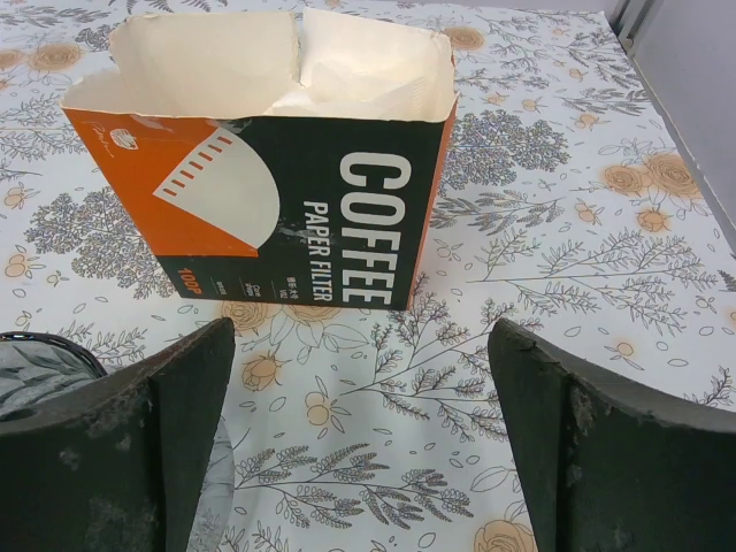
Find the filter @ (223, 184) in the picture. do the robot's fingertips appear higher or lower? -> lower
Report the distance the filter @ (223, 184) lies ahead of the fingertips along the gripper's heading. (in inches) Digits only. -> 2.5
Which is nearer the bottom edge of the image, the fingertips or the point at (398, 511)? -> the point at (398, 511)
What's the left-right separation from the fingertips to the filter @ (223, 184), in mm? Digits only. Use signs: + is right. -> -55
